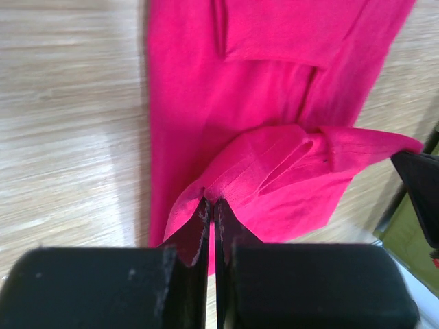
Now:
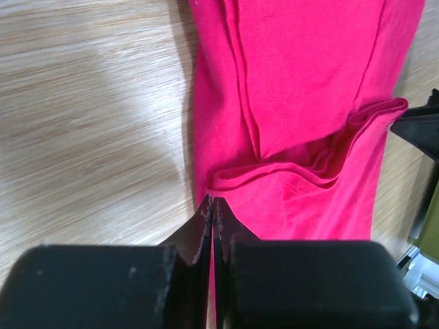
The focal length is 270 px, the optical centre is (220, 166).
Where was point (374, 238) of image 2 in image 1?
[340, 215]
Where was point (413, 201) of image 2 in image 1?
[388, 192]
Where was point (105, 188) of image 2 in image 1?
[33, 22]
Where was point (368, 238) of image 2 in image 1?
[332, 206]
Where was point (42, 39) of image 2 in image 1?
out of view
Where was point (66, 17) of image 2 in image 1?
out of view
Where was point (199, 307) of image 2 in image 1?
on the gripper
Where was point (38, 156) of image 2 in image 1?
out of view
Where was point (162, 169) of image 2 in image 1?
[109, 28]
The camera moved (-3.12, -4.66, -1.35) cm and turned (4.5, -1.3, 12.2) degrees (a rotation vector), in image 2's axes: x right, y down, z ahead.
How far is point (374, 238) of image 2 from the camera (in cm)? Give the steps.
Same point in image 1: (340, 215)
Lens distortion: small
Without the rotation = (340, 215) rotated by (-4.5, 1.3, -12.2) degrees = (359, 210)
Parallax in y = 210 - 238 = -28 px
Pixels from centre = 210 - 166 = 44 px
Depth = (focal length × move down - pixels from centre × move ahead) / parallax = (270 × (-4.66) - 44 × (-1.35)) / (-28) = (-1258.2 - (-59.4)) / (-28) = -1198.8 / (-28) = 42.8 cm
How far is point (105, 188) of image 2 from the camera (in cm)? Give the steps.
Same point in image 1: (33, 22)
Lens distortion: small
Without the rotation = (33, 22) rotated by (-4.5, 1.3, -12.2) degrees = (25, 89)
Parallax in y = 89 - 188 = -99 px
Pixels from centre = 89 - 166 = -77 px
Depth = (focal length × move down - pixels from centre × move ahead) / parallax = (270 × (-4.66) - (-77) × (-1.35)) / (-99) = (-1258.2 - 103.95) / (-99) = -1362.15 / (-99) = 13.8 cm
